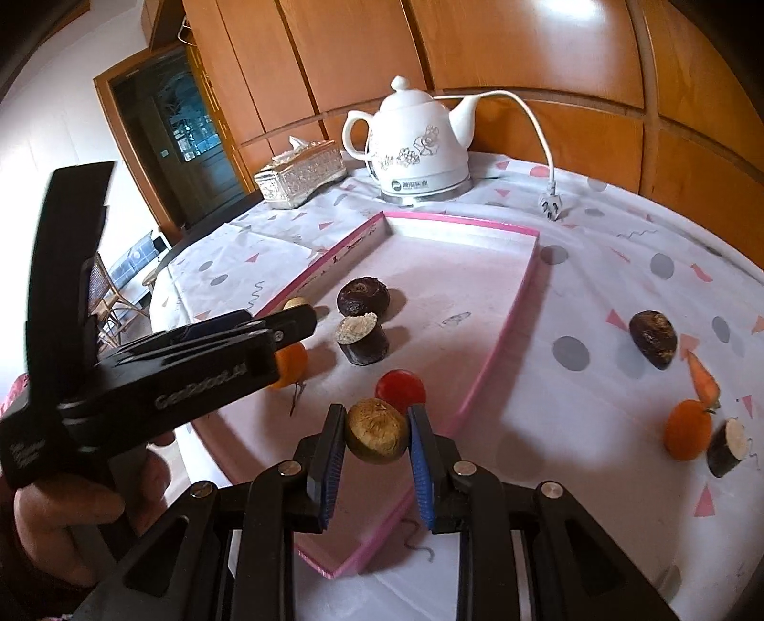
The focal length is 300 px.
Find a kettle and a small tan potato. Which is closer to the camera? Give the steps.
Kettle: pixel (418, 143), depth ≈ 33.3 cm
Small tan potato: pixel (375, 428), depth ≈ 10.1 cm
Depths: 10.1 < 33.3
Closer to the camera: small tan potato
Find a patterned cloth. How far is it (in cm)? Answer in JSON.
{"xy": [571, 406], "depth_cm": 15.1}
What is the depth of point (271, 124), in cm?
80.6
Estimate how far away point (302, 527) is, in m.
0.066
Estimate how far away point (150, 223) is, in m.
1.860
